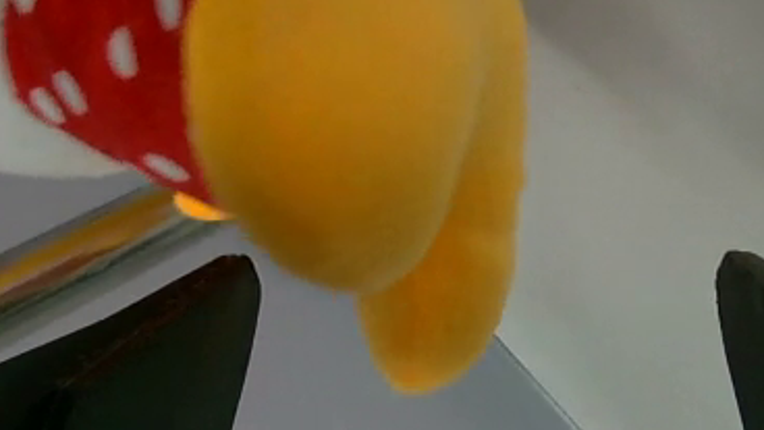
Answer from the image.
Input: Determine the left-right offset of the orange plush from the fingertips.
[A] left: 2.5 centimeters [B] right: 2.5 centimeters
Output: A
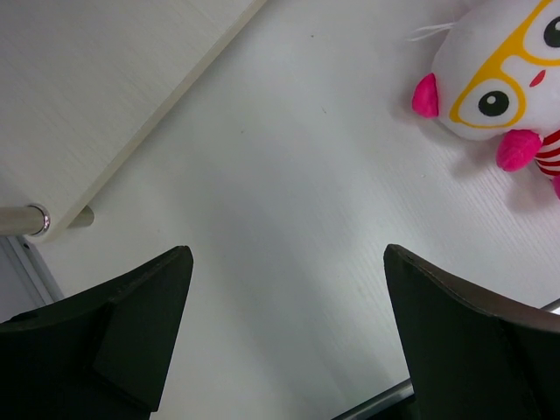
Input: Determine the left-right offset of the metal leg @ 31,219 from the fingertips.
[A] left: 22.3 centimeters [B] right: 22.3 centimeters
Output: A
